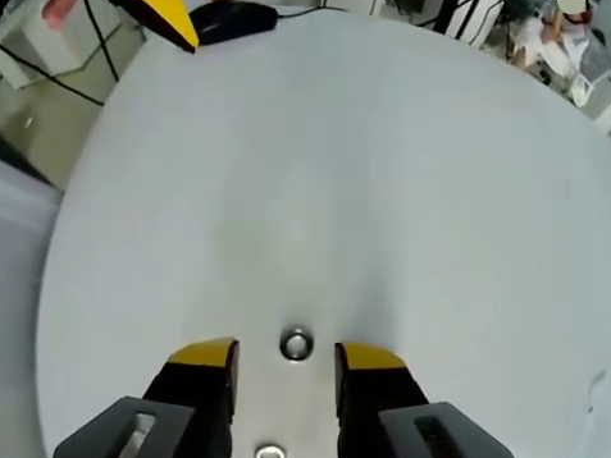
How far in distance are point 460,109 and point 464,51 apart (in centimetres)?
13.6

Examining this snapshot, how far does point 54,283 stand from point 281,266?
0.180 m

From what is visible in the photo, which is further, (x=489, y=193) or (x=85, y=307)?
(x=489, y=193)

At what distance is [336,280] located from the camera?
0.522 ft

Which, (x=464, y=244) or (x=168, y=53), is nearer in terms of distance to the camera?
(x=464, y=244)

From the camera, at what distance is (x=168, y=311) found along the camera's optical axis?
0.477 ft

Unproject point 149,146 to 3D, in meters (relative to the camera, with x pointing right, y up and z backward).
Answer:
(-0.121, 0.065, -0.181)

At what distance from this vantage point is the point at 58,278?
142mm

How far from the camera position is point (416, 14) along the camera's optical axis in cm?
136.7

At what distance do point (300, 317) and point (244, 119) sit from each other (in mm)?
147

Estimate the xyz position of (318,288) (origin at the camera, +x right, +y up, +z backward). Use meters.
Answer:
(0.008, -0.035, -0.157)

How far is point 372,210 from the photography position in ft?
0.574

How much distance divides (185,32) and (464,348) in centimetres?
23.9

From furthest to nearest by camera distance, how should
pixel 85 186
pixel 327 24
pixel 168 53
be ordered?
pixel 327 24
pixel 168 53
pixel 85 186

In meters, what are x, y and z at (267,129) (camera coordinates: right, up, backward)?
(-0.027, 0.073, -0.190)

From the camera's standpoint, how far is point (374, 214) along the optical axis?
174mm

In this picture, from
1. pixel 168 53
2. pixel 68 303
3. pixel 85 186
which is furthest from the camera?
pixel 168 53

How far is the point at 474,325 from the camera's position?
0.507ft

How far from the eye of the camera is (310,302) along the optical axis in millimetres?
154

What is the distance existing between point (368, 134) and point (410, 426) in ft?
0.614

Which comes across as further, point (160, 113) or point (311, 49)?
point (311, 49)

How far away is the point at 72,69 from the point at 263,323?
2279 mm

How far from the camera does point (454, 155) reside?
0.196m
